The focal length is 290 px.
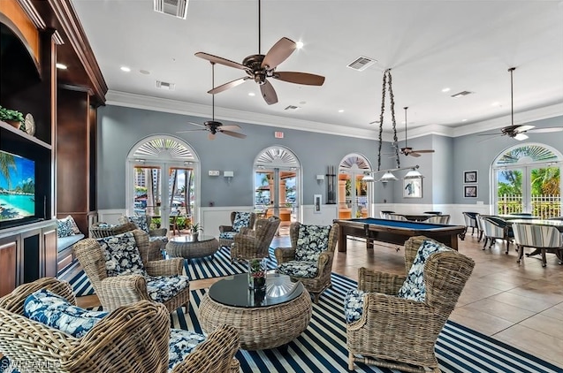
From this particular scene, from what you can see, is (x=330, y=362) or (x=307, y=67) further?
(x=307, y=67)

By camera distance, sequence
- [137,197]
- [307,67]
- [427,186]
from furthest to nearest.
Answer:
[427,186] > [137,197] > [307,67]

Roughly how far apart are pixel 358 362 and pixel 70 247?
5.08 m

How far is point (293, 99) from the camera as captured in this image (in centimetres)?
725

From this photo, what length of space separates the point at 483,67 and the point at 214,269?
20.3 feet

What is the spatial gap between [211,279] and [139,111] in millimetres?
4850

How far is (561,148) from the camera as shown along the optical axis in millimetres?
7682

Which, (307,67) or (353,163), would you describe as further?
(353,163)

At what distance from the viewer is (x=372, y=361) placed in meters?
2.20

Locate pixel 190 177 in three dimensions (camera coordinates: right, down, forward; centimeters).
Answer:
(-247, -25, 776)

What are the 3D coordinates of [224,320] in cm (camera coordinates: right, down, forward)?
(-45, 107, 229)

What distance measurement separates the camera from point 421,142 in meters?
10.2

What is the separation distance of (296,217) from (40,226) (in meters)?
6.88

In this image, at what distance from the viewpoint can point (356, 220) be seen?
667 centimetres

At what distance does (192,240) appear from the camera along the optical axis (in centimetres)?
526

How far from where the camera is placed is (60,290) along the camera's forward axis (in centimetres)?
140

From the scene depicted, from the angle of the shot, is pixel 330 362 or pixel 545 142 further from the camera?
pixel 545 142

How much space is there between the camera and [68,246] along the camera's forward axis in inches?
191

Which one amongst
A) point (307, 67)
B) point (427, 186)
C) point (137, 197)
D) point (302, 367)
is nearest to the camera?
point (302, 367)

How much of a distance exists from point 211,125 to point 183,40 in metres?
1.59

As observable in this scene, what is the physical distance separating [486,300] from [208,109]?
7162mm

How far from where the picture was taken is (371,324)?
6.91ft

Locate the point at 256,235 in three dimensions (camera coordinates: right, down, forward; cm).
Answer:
(-47, 92, 538)
